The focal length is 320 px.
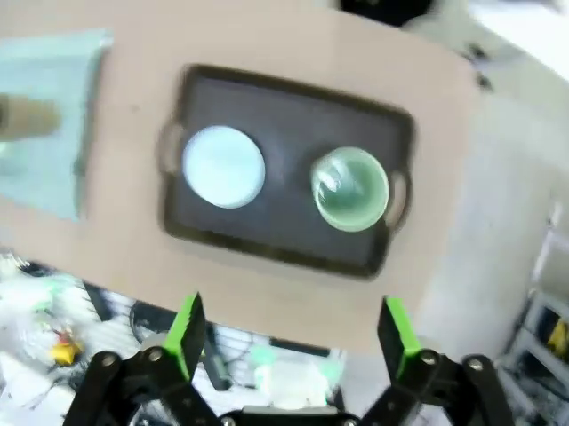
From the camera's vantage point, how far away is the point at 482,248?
1.512 m

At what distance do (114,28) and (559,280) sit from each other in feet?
8.005

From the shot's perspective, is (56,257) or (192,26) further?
(56,257)

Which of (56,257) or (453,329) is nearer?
(56,257)

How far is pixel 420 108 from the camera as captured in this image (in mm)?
504

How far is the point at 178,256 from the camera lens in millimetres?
558

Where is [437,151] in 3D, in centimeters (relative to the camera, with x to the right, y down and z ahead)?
(26.8, -12.8, 51.9)

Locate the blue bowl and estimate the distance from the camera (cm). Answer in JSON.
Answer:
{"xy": [222, 166], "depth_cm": 46.7}

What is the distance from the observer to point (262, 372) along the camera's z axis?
747 mm

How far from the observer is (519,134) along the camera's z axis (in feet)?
4.556

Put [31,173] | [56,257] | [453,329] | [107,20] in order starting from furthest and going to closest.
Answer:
[453,329] > [56,257] > [31,173] > [107,20]

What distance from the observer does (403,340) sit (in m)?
0.103

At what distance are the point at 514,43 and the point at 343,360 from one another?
0.853 metres

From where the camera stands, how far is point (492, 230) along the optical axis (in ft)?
4.888

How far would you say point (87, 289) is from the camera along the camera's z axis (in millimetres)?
719

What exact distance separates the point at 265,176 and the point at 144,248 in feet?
0.853

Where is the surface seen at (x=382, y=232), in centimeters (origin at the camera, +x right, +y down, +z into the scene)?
(16.4, 1.6, 53.4)

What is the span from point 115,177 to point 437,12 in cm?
166.5
